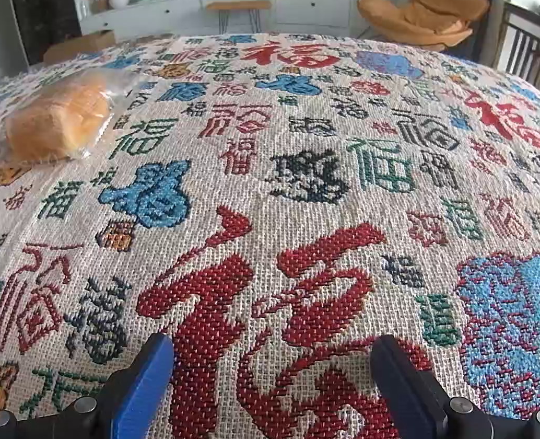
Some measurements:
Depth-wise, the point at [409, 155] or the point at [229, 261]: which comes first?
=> point at [229, 261]
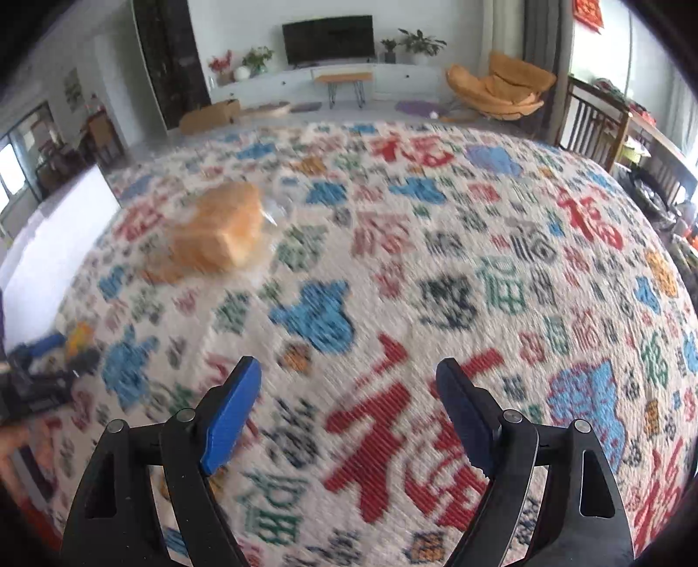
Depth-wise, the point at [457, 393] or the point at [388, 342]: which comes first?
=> point at [457, 393]
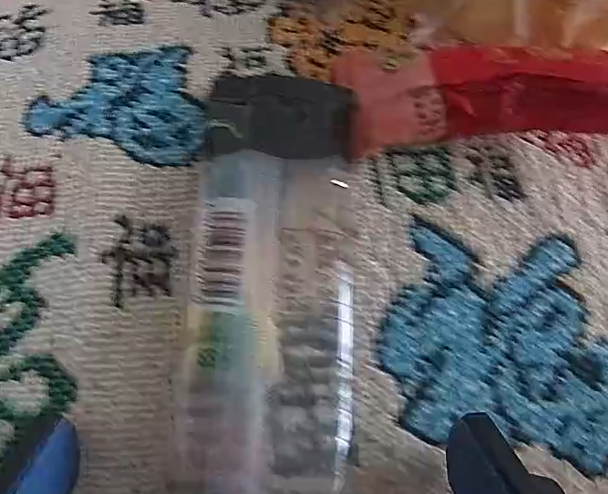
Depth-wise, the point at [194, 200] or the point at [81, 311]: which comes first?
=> point at [81, 311]
